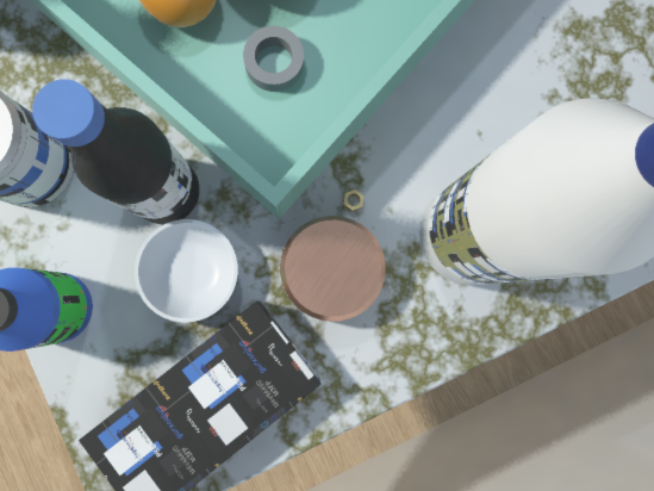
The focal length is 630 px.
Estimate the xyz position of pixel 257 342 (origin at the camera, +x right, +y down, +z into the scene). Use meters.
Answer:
(-0.054, 0.076, 0.488)

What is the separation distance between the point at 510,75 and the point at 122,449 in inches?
17.69

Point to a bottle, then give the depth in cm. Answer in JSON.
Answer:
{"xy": [27, 309], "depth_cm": 42.4}

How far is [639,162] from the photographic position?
0.245 metres

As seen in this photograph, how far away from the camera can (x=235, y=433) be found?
1.580ft

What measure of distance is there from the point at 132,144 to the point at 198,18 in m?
0.195

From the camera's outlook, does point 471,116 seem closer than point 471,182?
No

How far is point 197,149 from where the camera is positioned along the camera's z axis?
0.538m

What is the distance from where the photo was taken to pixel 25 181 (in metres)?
0.461

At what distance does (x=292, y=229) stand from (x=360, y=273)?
0.249ft

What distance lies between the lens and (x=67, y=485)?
1.094m

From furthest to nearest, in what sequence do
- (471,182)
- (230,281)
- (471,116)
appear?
(471,116) → (230,281) → (471,182)

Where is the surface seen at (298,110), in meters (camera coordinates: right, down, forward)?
(-0.025, -0.118, 0.542)

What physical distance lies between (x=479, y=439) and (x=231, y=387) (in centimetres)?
59.5

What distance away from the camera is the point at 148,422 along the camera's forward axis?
1.573 ft

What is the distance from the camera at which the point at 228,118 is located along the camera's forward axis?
1.767 ft

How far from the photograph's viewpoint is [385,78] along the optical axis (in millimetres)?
473
